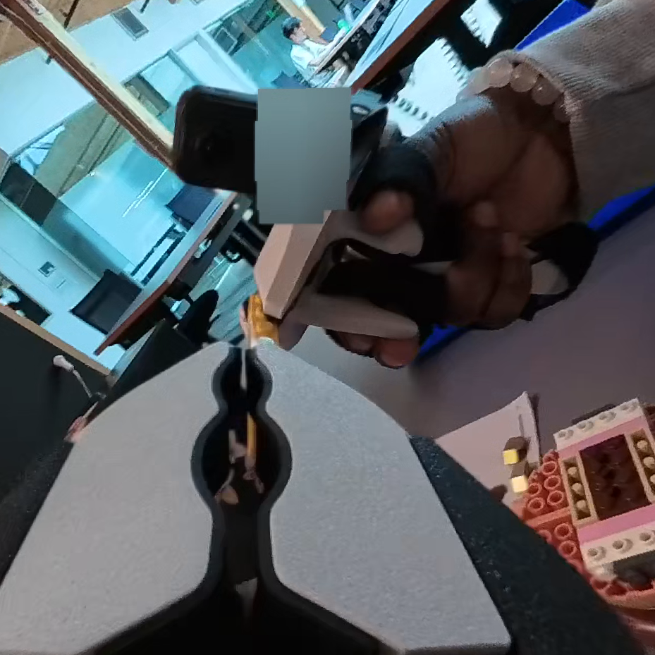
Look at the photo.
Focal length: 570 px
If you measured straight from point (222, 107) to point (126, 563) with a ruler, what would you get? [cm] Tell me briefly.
Straight-line distance, point (222, 107) to point (126, 563): 24.3 centimetres.

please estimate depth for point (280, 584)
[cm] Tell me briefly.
In this image, the depth of point (280, 584) is roughly 6.8 centimetres.

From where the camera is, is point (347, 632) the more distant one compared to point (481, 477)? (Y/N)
N

